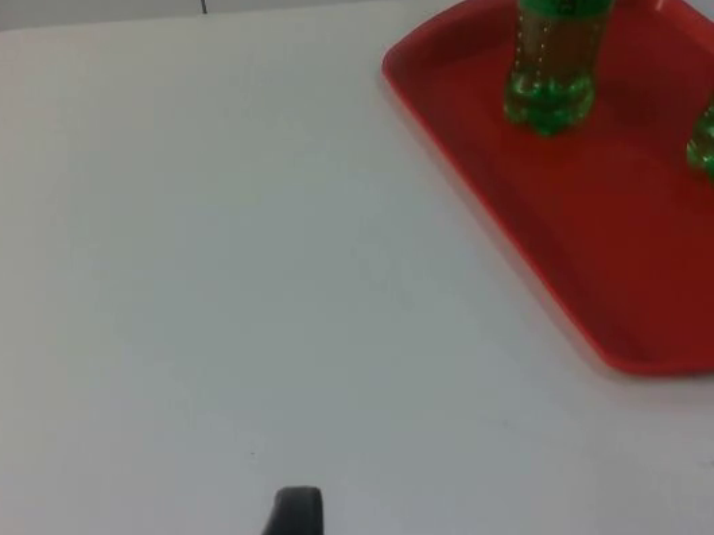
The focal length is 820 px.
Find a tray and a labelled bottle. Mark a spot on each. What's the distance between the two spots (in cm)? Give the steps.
Tray: pixel (579, 236), depth ≈ 53.2 cm
Labelled bottle: pixel (553, 59), depth ≈ 55.6 cm
Gap across the image ≈ 12.0 cm
Depth gap = 55.6 − 53.2 = 2.4 cm
Total distance = √(gap across the image² + depth gap²) = √(12.0² + 2.4²) = 12.2 cm
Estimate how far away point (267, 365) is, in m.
0.487
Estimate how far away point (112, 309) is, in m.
0.525
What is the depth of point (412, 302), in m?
0.509
